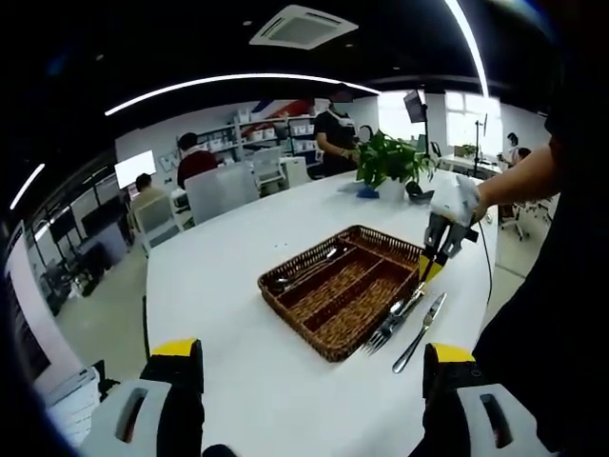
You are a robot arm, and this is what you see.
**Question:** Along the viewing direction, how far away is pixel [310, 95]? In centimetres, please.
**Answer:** About 471.3 centimetres.

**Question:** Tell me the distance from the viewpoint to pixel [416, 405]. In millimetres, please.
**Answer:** 196 millimetres, roughly.

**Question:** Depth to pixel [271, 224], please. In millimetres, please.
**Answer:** 810 millimetres, roughly.

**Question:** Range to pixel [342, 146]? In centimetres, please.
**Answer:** Estimated at 150.6 centimetres.

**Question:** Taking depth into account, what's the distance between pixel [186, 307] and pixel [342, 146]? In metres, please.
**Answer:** ~1.569 metres

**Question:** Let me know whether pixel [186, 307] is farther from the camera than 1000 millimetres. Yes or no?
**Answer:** No

